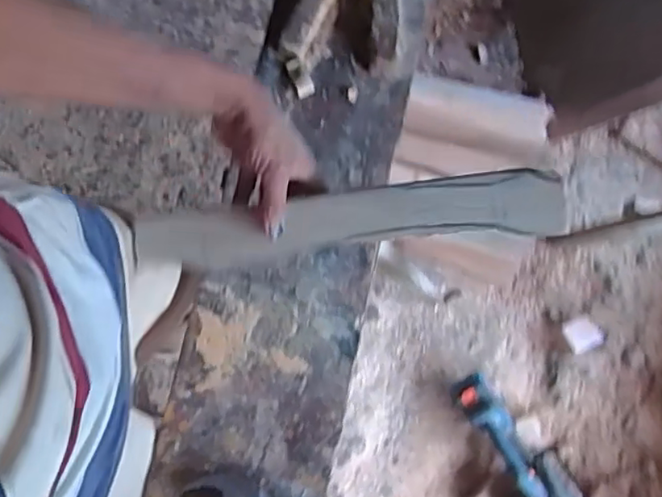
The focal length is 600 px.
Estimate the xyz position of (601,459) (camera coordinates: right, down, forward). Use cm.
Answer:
(61.0, 47.6, 137.0)

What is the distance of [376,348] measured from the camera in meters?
1.399

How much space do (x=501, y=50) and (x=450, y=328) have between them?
2.371 feet

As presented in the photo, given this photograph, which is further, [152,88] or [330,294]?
[330,294]

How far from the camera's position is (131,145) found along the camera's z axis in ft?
4.842

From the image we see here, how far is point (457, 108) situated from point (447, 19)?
1.080 feet

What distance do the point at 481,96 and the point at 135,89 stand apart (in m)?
1.074

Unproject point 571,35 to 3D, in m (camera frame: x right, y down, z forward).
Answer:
(0.567, -0.504, 1.434)

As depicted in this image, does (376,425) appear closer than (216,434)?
No

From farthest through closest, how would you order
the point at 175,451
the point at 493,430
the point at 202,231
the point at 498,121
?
1. the point at 498,121
2. the point at 493,430
3. the point at 175,451
4. the point at 202,231

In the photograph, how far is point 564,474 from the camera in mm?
1328

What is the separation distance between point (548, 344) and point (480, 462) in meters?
0.305

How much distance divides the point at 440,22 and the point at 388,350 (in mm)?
876

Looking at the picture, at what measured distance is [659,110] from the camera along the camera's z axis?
1426 mm

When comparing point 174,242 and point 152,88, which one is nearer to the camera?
point 152,88

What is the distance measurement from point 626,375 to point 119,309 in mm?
1253

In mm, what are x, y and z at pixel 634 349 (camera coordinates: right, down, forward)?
(713, 238, 1430)

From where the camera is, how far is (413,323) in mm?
1397

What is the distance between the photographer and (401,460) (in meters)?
1.344

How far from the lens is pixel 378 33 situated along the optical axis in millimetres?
806

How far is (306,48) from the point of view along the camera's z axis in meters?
0.793

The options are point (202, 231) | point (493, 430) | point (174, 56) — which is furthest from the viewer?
point (493, 430)

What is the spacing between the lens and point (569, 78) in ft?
4.698
